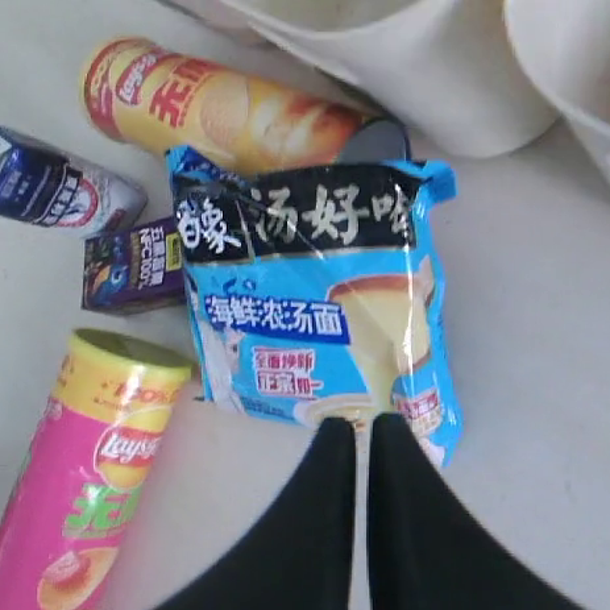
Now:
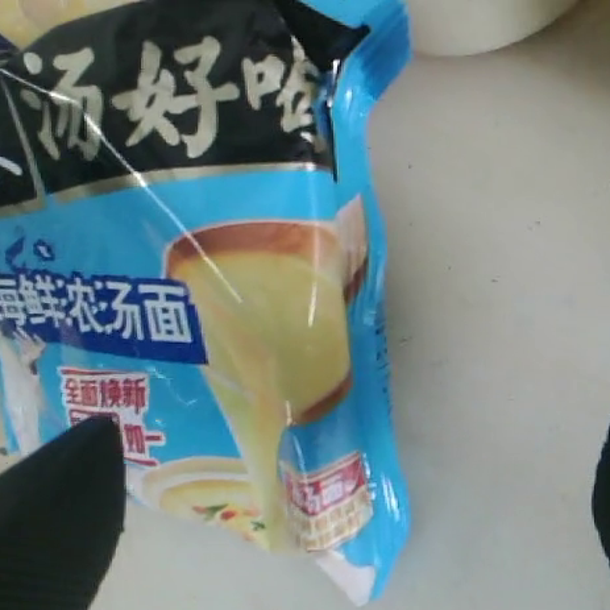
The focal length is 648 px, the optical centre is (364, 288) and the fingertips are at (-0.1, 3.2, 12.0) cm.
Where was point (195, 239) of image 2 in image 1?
[349, 284]
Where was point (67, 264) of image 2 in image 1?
[264, 292]
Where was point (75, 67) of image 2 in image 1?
[281, 198]
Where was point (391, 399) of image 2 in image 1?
[449, 360]
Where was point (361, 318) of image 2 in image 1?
[432, 318]
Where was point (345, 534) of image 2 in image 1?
[430, 429]
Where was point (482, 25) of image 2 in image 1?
[485, 145]
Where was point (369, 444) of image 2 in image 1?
[439, 384]
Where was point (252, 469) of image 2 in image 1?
[375, 399]
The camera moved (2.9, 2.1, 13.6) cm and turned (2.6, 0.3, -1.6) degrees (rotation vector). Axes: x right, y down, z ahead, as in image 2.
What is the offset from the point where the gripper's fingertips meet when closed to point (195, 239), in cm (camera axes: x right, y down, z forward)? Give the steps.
Same point in image 1: (349, 284)
Lens distortion: small
With the camera's turn undone = (349, 284) rotated by (-2.6, -0.3, 1.6) degrees = (345, 313)
Disparity in x = 345 - 195 = 150 px
Pixels from centre = 345 - 364 = -19 px
Depth = (focal length * move right - pixels from centre * move ahead) / disparity = (648 * 2.9 - (-19) * 13.6) / 150 = (1879.2 - (-258.4)) / 150 = 2137.6 / 150 = 14.3 cm
Right of the camera = (x - centre x) * depth / focal length = (195 - 364) * 14.3 / 648 = -3.7 cm
Down from the camera = (y - centre y) * depth / focal length = (239 - 288) * 14.3 / 648 = -1.1 cm
Offset = (right, down, depth) - fingertips = (-3.7, -1.1, 14.3) - (-0.1, 3.2, 12.0) = (-3.6, -4.3, 2.3) cm
Would closing now pinch that exact spot? no
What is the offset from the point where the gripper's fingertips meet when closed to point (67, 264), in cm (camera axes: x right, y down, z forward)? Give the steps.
Same point in image 1: (264, 292)
Lens distortion: small
With the camera's turn undone = (264, 292) rotated by (-2.6, -0.3, 1.6) degrees = (260, 319)
Disparity in x = 260 - 67 = 193 px
Pixels from centre = 260 - 364 = -104 px
Depth = (focal length * move right - pixels from centre * move ahead) / disparity = (648 * 2.9 - (-104) * 13.6) / 193 = (1879.2 - (-1414.4)) / 193 = 3293.6 / 193 = 17.1 cm
Right of the camera = (x - centre x) * depth / focal length = (67 - 364) * 17.1 / 648 = -7.8 cm
Down from the camera = (y - centre y) * depth / focal length = (264 - 288) * 17.1 / 648 = -0.6 cm
Offset = (right, down, depth) - fingertips = (-7.8, -0.6, 17.1) - (-0.1, 3.2, 12.0) = (-7.7, -3.8, 5.1) cm
Would closing now pinch that exact spot? no
